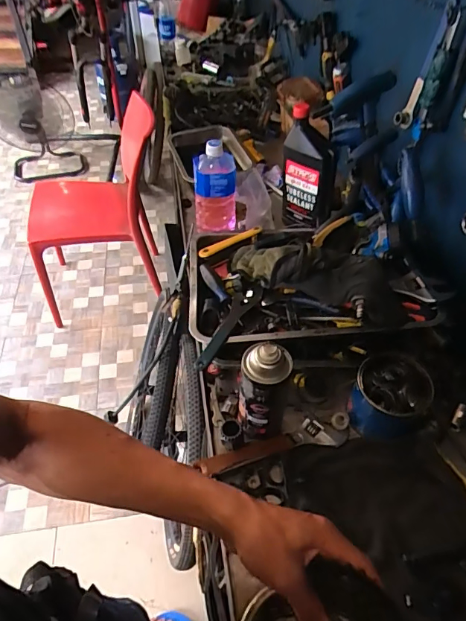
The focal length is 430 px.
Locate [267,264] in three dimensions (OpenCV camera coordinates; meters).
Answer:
(0.054, -0.072, 0.679)

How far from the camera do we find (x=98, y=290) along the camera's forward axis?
200.4 centimetres

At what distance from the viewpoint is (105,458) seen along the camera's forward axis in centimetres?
40.1

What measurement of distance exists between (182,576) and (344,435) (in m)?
0.912

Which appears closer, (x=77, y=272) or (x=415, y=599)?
(x=415, y=599)

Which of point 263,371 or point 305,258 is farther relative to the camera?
point 305,258

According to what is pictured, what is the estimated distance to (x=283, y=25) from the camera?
1233mm

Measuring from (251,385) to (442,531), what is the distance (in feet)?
1.025

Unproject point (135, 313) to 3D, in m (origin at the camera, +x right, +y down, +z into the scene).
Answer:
(-0.435, 0.015, 1.939)

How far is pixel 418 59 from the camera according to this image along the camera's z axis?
0.701 meters

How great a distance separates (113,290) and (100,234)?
44.7 centimetres

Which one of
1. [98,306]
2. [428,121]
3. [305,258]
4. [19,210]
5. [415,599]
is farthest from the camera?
[19,210]

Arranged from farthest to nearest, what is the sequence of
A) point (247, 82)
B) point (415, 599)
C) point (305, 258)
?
point (247, 82)
point (305, 258)
point (415, 599)

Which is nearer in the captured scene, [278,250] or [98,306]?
[278,250]

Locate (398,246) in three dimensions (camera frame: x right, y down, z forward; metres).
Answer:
(0.264, -0.102, 0.688)

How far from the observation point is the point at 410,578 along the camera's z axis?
1.711 ft

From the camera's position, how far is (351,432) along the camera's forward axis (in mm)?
637

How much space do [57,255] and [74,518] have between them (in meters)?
1.194

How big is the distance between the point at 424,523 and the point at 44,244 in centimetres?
145.5

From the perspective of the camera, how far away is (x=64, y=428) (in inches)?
16.35

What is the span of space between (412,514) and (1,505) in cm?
129.9

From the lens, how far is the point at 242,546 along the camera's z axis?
1.227ft

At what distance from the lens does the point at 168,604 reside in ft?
3.944
